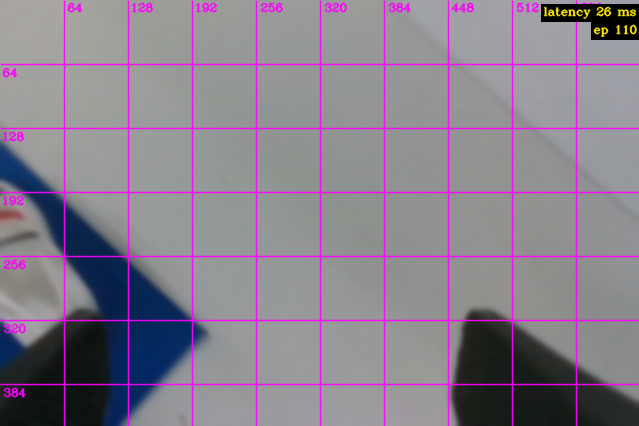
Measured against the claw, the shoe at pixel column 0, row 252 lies left.
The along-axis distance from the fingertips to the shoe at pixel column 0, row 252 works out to 19 cm.
